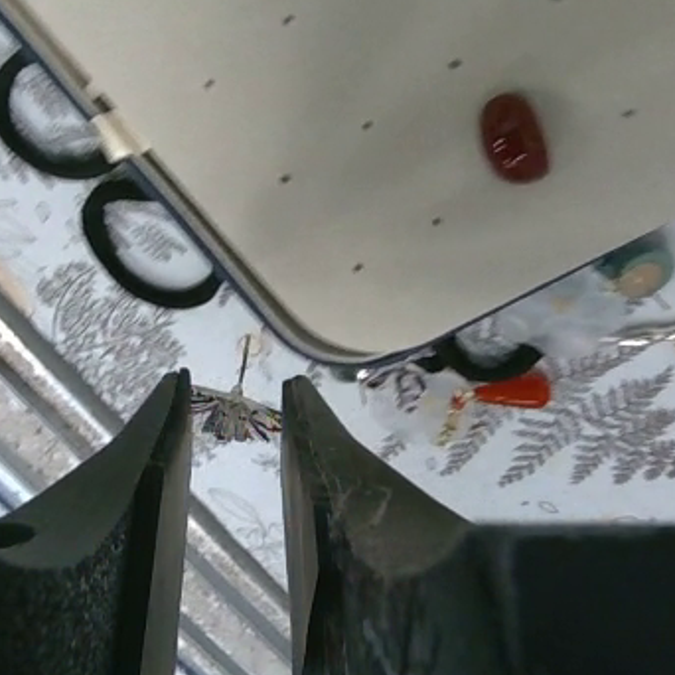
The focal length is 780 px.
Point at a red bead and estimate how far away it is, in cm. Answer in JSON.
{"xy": [514, 139], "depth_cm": 14.4}
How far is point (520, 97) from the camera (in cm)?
14.4
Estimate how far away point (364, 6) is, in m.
0.143
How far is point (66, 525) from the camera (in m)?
0.076
